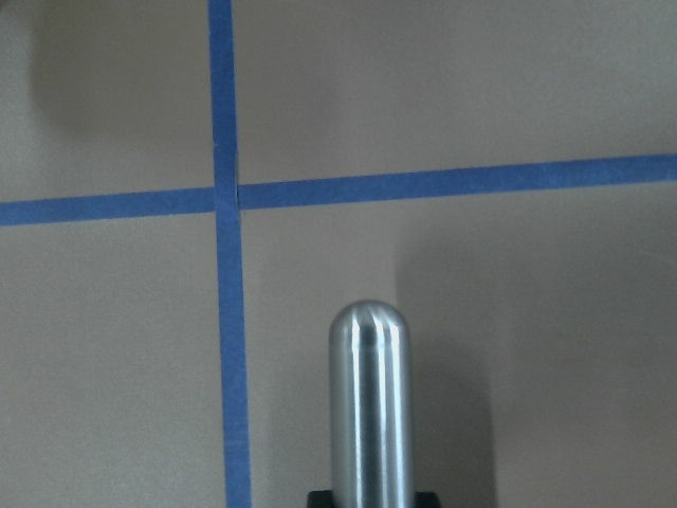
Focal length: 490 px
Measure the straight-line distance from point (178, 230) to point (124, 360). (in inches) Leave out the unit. 2
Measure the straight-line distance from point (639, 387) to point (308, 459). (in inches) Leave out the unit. 5
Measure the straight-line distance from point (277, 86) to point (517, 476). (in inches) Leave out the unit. 7
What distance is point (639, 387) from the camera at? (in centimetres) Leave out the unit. 17
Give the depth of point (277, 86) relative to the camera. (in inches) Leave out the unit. 7
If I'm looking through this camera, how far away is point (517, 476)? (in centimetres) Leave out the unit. 17
